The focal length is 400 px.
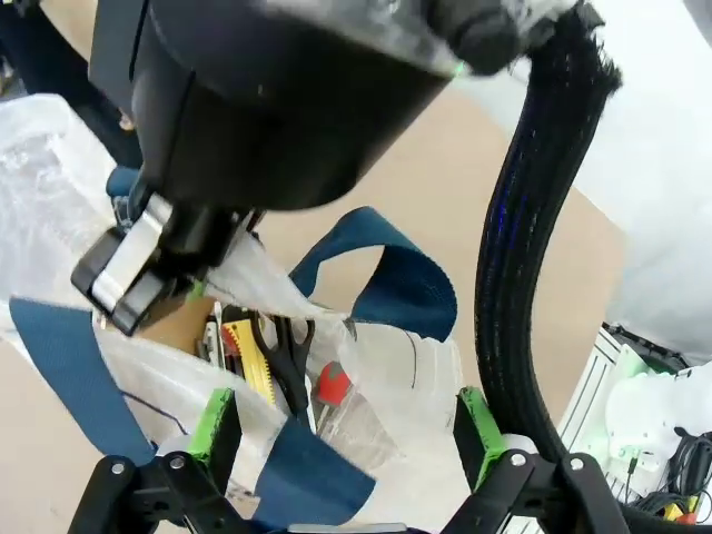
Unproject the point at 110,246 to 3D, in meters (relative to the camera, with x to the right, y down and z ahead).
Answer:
(-0.071, -0.008, 0.101)

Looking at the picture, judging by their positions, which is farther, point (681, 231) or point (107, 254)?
point (681, 231)

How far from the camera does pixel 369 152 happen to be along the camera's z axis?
81 millimetres

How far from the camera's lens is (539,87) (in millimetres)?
76

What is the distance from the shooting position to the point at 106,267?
0.323 feet

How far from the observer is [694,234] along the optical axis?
944 mm

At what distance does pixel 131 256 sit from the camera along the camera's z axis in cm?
9.9

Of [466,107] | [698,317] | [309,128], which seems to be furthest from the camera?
[698,317]

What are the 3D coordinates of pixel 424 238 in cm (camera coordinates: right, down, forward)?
(8.6, -4.2, 49.7)

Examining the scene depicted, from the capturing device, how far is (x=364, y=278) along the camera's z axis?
1.509 ft

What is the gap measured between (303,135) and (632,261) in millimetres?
1467

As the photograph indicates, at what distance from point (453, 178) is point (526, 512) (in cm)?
50.2

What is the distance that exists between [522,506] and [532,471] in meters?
0.010

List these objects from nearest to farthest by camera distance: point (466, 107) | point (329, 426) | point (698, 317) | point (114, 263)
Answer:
point (114, 263), point (329, 426), point (466, 107), point (698, 317)

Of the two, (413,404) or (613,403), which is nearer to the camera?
(413,404)

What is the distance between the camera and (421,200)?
1.690 feet

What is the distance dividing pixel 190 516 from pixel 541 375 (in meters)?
0.481

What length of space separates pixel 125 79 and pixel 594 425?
2.556ft

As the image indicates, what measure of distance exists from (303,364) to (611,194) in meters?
1.073

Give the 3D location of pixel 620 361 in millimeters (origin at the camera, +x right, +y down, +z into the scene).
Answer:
(517, 172, 657)

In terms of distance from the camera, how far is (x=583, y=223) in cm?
56.7

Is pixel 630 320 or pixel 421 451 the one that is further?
pixel 630 320

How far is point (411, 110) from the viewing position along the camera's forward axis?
0.235 ft
